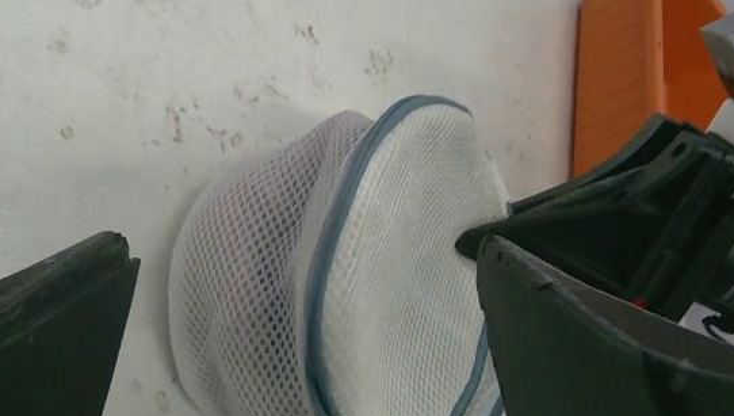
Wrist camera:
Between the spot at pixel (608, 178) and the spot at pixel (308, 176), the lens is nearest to the spot at pixel (308, 176).
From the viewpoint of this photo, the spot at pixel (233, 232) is 25.8 cm away.
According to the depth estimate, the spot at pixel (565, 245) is 29.7 cm from the camera.
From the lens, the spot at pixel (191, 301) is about 27.4 cm away.
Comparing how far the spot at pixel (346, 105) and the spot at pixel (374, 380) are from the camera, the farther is the spot at pixel (346, 105).
